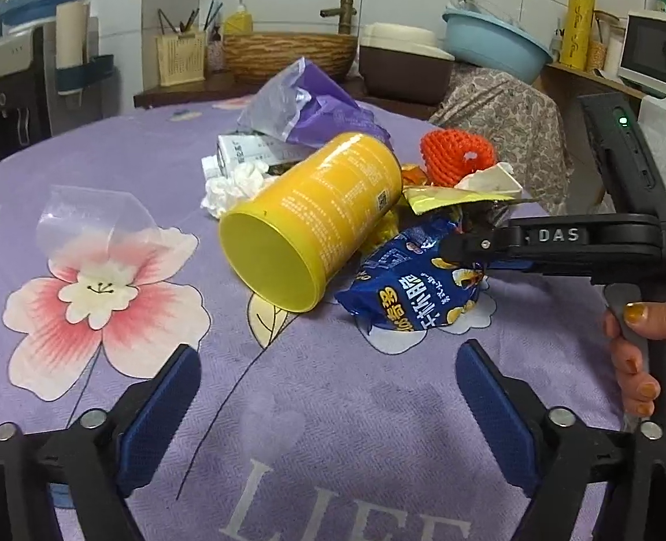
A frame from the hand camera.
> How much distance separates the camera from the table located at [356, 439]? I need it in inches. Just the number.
5.9
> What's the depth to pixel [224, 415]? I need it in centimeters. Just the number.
15.2
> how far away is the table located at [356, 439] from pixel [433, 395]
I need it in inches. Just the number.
1.9
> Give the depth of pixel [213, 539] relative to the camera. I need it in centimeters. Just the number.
10.5
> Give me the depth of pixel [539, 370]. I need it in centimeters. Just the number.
18.6
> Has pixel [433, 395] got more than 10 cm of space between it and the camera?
yes
